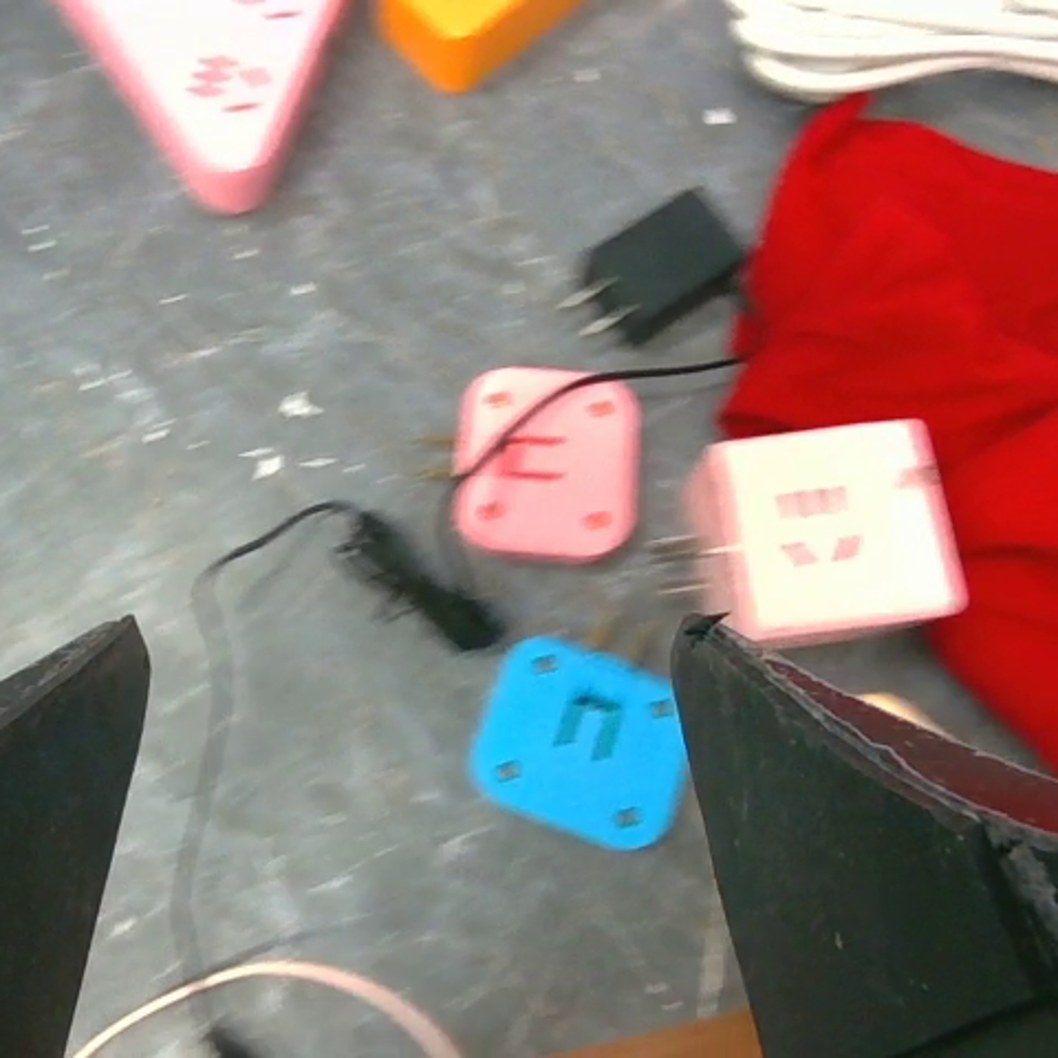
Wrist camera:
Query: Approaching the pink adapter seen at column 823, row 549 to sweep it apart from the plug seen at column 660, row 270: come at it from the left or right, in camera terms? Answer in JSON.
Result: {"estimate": "left"}
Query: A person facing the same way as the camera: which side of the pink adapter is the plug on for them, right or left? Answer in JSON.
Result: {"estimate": "left"}
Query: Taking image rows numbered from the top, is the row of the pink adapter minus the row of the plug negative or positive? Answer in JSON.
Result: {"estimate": "positive"}
